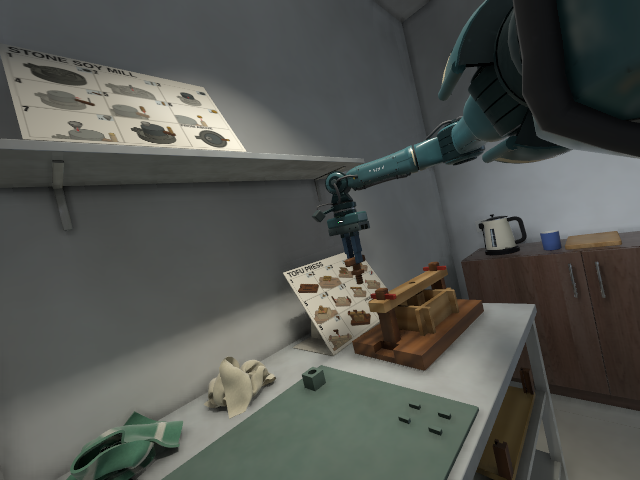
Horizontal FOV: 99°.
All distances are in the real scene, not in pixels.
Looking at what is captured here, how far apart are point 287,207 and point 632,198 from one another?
5.987 feet

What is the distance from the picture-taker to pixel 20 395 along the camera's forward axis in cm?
54.3

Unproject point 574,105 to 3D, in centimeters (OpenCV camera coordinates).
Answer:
(10.3, -5.4, 11.1)

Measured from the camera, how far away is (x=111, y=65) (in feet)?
2.400

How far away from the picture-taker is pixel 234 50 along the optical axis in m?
1.010

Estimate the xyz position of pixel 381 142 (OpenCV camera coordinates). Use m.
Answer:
(0.369, -0.584, 1.645)

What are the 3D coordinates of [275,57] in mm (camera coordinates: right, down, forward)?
(-186, -762, 1147)

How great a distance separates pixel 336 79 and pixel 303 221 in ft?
2.710

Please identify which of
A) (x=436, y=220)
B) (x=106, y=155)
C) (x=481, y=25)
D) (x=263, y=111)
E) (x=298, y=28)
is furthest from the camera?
(x=436, y=220)

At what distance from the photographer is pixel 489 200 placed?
1.910 m

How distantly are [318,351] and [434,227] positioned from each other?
4.828 ft

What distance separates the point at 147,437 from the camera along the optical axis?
1.803 ft

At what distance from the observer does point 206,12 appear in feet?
3.123

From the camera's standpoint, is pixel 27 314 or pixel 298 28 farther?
pixel 298 28

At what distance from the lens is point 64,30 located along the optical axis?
67.3cm

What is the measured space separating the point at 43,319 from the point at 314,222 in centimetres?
84.7

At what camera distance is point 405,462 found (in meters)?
0.404

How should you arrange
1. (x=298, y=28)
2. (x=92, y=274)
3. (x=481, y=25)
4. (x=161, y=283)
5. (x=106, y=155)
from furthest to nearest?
(x=298, y=28) > (x=161, y=283) > (x=92, y=274) > (x=106, y=155) > (x=481, y=25)

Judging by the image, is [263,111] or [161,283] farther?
[263,111]

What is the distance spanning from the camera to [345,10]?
5.174 ft

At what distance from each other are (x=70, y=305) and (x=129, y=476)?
14.57 inches

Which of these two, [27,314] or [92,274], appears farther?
[92,274]

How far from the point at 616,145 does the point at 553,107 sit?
0.098 ft
